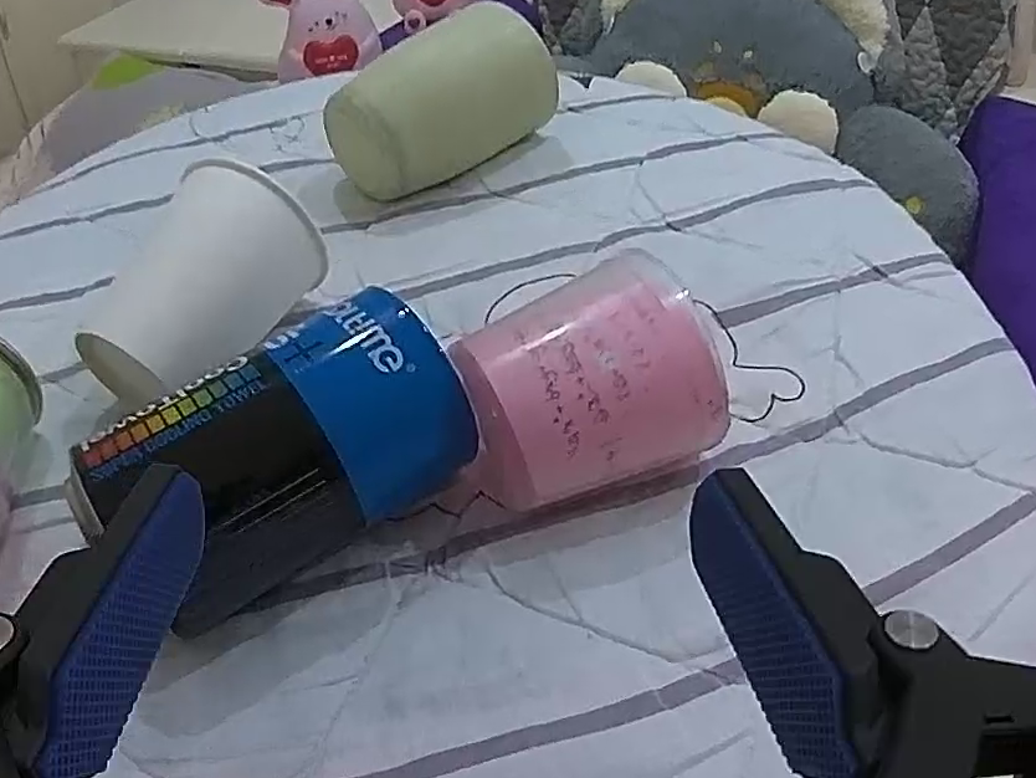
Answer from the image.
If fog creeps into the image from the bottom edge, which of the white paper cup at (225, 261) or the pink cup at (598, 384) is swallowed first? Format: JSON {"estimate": "the pink cup"}
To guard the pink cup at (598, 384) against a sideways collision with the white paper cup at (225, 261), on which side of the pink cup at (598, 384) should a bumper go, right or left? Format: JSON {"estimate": "left"}
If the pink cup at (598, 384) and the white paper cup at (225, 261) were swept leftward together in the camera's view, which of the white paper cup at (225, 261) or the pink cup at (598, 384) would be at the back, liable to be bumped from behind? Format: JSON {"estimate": "the pink cup"}
